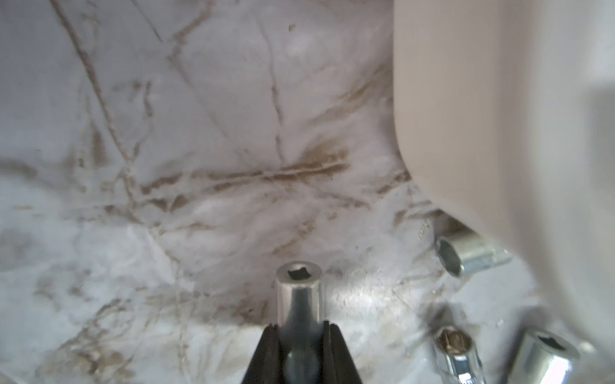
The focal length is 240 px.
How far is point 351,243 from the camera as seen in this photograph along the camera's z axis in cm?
9.5

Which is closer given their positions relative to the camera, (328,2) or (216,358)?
(328,2)

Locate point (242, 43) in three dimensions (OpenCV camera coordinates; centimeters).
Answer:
(-2.2, -4.6, 8.1)

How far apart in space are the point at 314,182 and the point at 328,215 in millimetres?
13

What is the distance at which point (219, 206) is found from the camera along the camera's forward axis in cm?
9.0

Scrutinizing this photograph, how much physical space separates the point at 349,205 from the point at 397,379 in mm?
83

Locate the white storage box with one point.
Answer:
(480, 93)

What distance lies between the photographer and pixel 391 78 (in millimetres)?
85

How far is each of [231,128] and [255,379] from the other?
73 mm

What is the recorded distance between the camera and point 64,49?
0.079 m

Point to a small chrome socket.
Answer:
[299, 291]

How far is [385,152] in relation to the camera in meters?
0.089

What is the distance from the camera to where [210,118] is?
0.278ft

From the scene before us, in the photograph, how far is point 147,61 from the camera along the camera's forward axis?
81 millimetres

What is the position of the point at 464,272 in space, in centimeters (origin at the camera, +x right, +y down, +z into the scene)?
(5.7, 2.7, 8.6)

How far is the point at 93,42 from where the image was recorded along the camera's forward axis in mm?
79

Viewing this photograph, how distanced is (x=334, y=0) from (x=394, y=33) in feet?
0.073

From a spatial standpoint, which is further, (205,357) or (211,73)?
(205,357)
